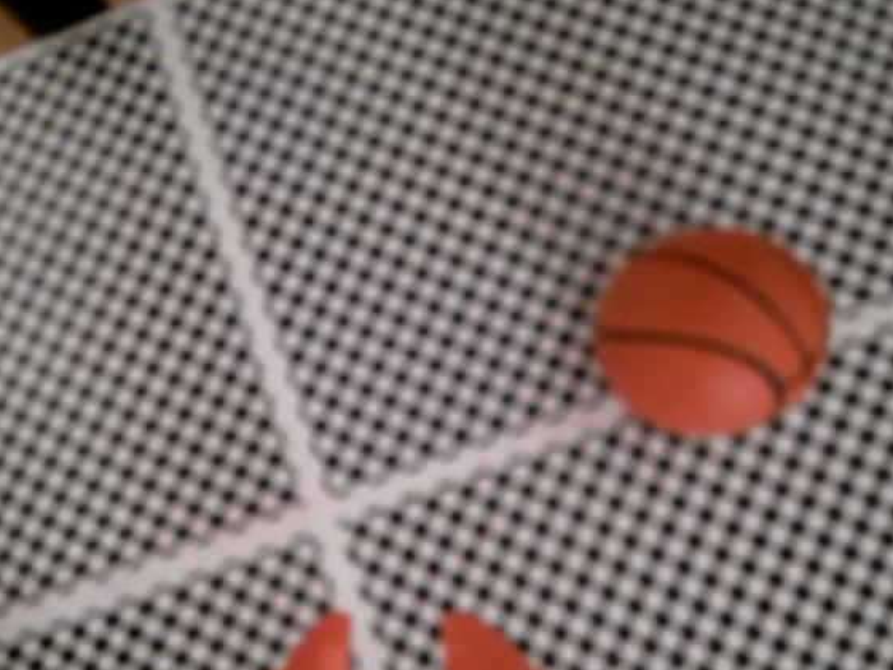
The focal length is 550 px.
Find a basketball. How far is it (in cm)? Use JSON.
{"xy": [710, 332], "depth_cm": 14.3}
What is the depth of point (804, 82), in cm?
20.4
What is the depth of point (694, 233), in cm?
15.6
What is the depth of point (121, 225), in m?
0.21
